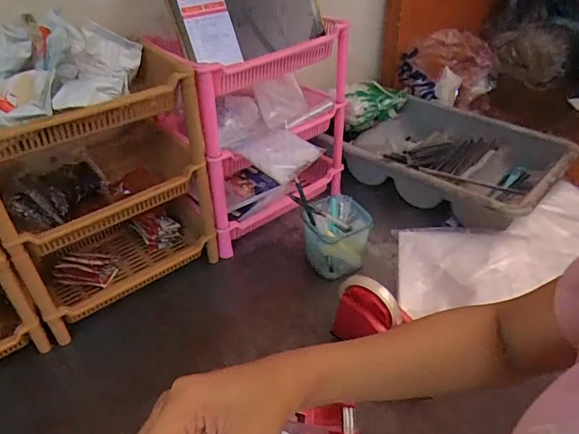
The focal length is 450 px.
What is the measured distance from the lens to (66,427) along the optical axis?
56.1cm

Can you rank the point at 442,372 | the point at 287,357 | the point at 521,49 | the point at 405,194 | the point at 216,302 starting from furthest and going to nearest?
the point at 521,49 > the point at 405,194 > the point at 216,302 > the point at 442,372 > the point at 287,357

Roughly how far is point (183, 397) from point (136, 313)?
19.20 inches

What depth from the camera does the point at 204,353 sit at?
0.640m

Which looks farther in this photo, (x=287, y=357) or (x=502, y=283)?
(x=502, y=283)

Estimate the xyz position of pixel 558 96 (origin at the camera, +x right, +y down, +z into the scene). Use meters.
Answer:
(0.713, -0.322, 1.239)

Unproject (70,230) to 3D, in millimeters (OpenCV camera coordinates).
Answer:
(-287, 18, 579)

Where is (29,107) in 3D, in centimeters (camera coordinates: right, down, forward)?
(-29.5, -12.4, 49.8)

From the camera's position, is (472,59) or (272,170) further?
(472,59)

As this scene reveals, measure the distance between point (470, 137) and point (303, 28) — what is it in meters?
0.456

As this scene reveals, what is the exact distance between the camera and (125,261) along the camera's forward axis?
776 millimetres

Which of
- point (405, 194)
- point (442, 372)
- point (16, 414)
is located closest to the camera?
point (442, 372)

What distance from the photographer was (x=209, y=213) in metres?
0.752

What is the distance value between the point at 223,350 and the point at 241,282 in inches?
5.38

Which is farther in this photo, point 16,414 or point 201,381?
point 16,414

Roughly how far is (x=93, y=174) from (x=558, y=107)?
1.181 meters

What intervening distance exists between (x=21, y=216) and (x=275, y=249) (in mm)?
417

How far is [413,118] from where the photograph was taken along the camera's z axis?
41.62 inches

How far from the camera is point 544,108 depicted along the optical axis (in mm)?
1232

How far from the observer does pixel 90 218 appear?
0.595 meters

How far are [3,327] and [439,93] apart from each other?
99.4cm

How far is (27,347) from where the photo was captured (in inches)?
25.03

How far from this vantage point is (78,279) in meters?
0.725
